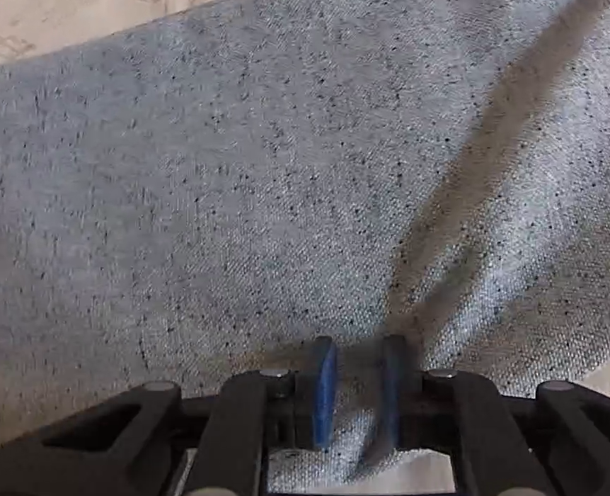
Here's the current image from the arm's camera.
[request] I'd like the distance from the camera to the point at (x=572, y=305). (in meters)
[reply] 0.136 m.
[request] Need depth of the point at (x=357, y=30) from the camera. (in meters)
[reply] The depth is 0.200 m.
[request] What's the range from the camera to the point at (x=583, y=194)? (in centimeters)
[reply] Around 15.0 cm.
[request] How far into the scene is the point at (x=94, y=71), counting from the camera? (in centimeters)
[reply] Around 22.8 cm.
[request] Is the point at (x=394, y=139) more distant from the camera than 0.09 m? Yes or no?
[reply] yes
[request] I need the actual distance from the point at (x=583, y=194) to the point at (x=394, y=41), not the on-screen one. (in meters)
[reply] It comes to 0.095 m.
